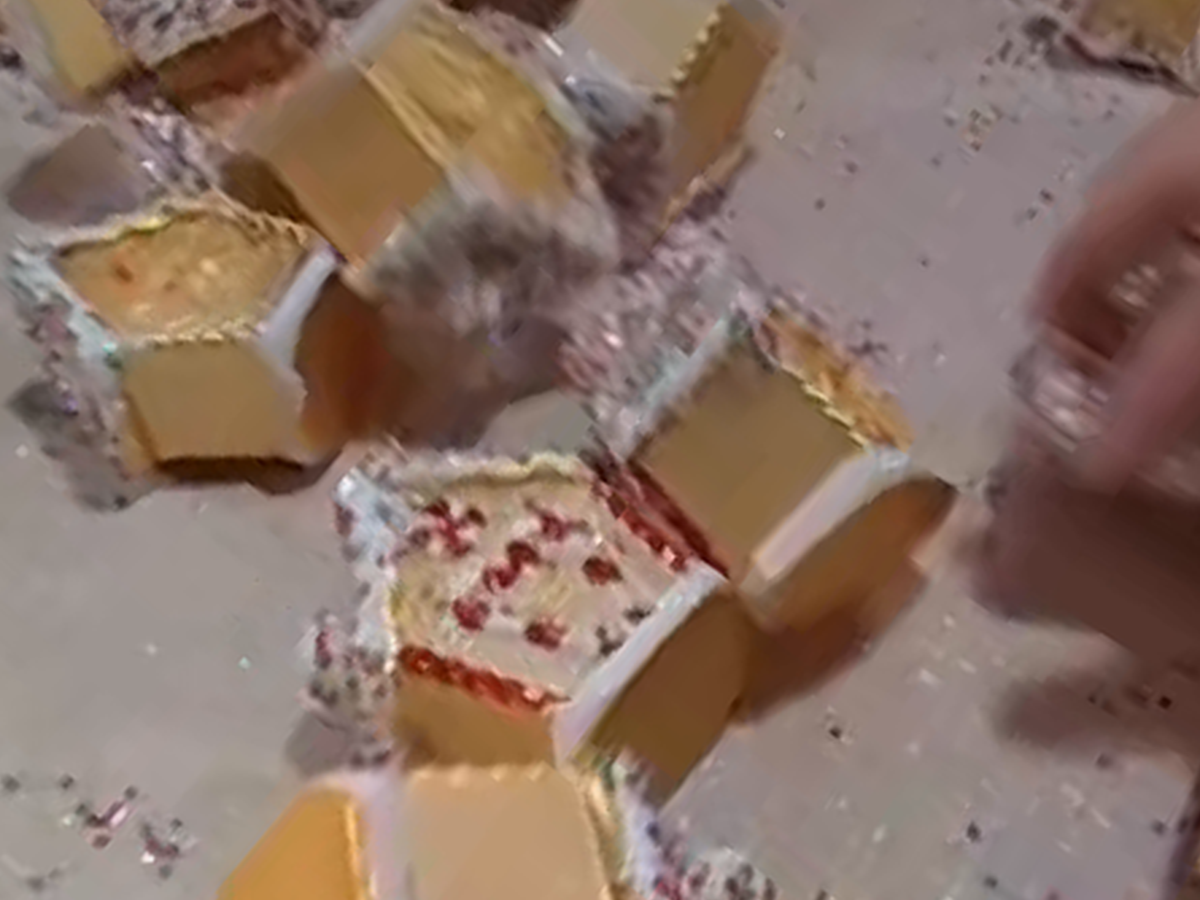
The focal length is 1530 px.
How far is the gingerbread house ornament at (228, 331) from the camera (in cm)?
37.8
